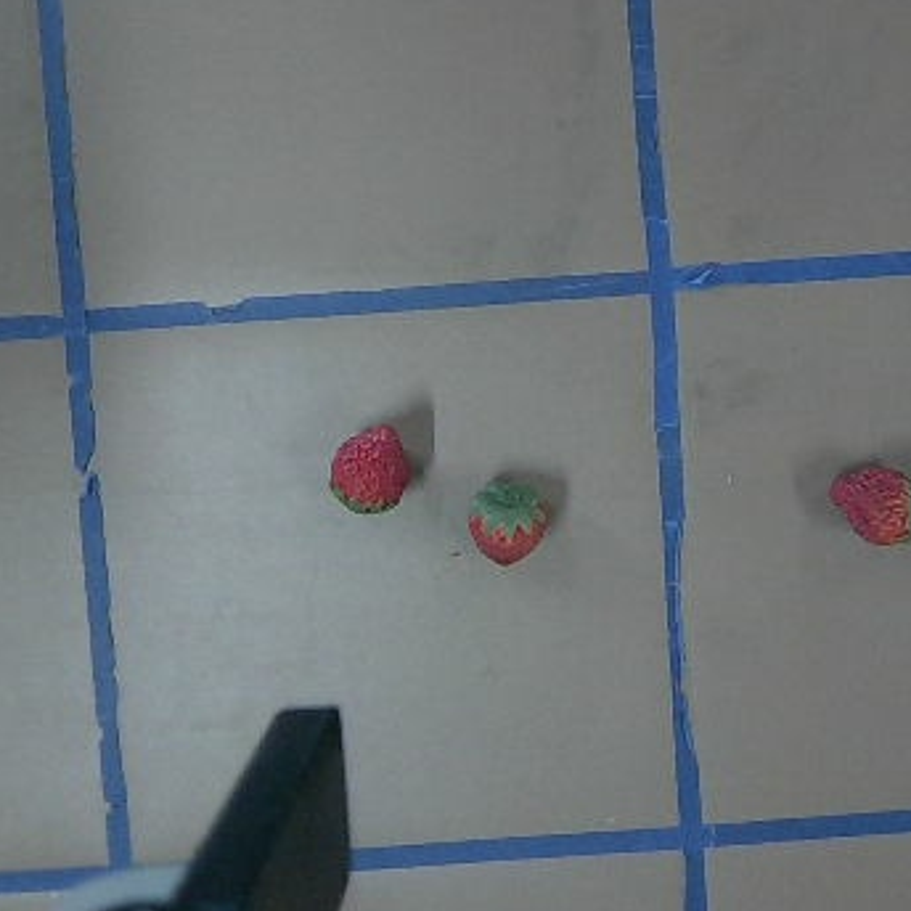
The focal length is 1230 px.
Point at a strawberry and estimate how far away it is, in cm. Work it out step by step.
Pixel: (512, 520)
Edges: (479, 548), (533, 493)
Span in the image = sqrt((533 - 479)^2 + (548 - 493)^2) = 77 px
Real span: about 3.0 cm
Distance from the camera = focal length * real span / span in the image = 1230 * 3.0 / 77 = 47.9 cm
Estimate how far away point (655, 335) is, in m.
0.513
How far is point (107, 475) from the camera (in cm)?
51.2
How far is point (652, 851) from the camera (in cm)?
52.3
